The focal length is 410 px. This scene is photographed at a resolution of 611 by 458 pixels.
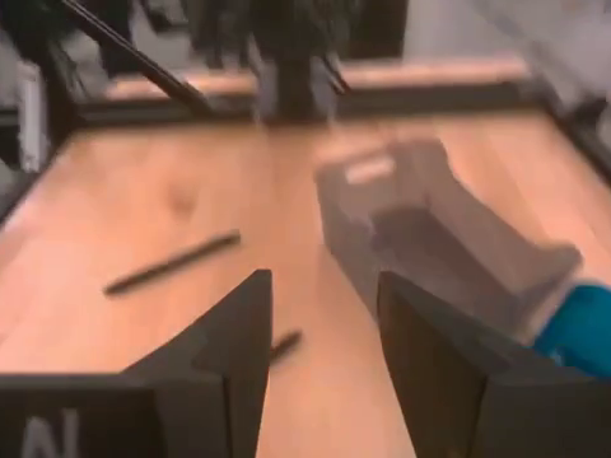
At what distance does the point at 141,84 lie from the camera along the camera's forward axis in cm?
70.1

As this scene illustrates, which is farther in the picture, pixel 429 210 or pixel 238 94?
pixel 238 94

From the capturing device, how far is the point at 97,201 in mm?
503

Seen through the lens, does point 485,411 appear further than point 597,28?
No

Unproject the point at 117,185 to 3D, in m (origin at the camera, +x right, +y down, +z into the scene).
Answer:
(-0.244, -0.057, 0.525)

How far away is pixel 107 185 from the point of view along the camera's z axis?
527 millimetres

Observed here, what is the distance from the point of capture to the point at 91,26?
20.95 inches

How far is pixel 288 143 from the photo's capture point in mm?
577

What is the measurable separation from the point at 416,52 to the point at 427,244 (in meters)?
2.708

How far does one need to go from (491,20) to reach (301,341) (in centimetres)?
364.2

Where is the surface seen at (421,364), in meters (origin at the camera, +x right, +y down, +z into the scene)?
(0.023, 0.027, 0.084)

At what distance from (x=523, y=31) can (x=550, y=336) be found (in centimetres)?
351.6

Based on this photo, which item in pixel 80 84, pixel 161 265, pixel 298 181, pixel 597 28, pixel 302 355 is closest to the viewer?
pixel 302 355

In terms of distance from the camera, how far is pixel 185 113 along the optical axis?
2.043 ft

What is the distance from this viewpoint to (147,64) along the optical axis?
0.568 m

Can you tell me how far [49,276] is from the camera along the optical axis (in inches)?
16.29

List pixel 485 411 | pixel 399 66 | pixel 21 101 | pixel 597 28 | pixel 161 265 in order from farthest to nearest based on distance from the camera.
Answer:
pixel 597 28 → pixel 399 66 → pixel 21 101 → pixel 161 265 → pixel 485 411

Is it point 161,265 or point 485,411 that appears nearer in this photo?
point 485,411

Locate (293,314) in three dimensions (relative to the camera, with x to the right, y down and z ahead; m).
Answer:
(-0.011, 0.077, 0.368)

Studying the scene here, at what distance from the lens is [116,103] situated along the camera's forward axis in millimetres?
648

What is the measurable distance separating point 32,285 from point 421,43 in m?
3.030

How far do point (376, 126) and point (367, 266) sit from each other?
1.034 ft

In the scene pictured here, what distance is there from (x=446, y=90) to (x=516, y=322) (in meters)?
0.406
